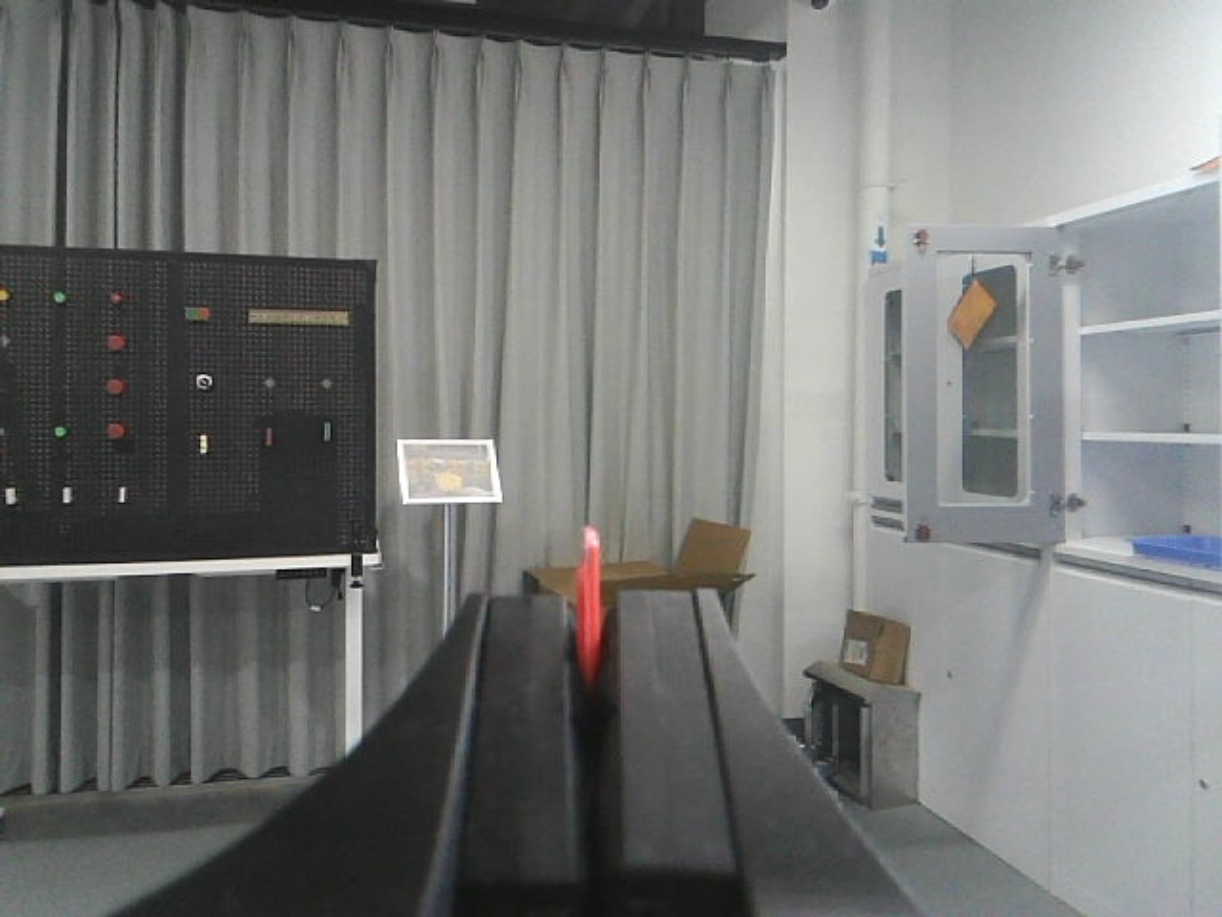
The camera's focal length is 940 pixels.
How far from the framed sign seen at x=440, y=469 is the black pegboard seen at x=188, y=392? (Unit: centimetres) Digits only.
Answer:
70.4
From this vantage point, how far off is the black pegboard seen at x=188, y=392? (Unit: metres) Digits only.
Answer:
2.342
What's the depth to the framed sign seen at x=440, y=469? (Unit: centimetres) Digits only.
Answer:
271.0
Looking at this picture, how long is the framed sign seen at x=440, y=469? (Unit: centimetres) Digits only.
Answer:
28.2
